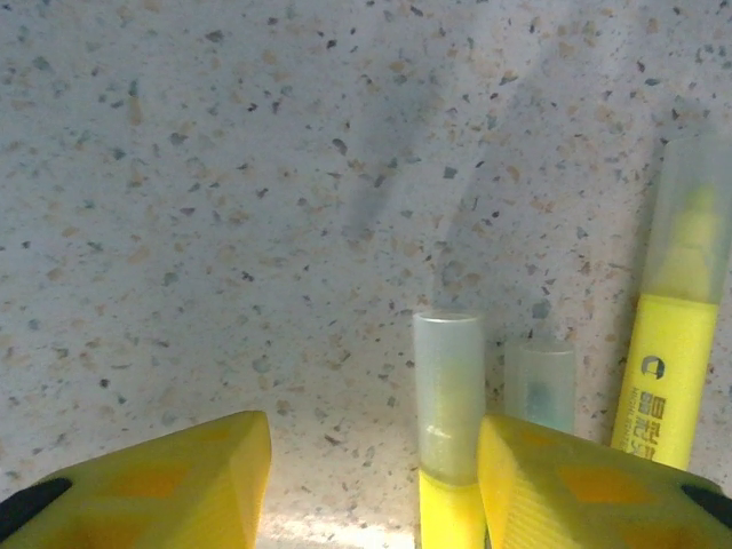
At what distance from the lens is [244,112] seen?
0.323 feet

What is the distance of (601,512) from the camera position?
0.184 ft

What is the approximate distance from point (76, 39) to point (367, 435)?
0.359 ft

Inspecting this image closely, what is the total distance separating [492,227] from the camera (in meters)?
0.10

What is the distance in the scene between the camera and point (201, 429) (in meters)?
0.08

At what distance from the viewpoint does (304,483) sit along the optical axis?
0.347 feet

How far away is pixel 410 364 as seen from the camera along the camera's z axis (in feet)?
0.34

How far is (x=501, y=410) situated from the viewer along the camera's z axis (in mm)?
107

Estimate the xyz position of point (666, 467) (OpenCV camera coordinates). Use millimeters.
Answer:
(46, 29, 67)

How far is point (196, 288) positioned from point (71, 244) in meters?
0.03

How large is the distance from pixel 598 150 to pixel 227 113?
0.09 meters

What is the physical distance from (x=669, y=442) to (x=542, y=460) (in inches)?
1.89

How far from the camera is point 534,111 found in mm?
102

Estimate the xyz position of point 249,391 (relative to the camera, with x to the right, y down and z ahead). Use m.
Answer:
(-0.027, 0.027, 0.103)

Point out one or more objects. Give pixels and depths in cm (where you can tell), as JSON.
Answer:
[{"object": "table", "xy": [228, 172], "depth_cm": 9.9}, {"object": "clear highlighter cap", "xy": [447, 383]}]
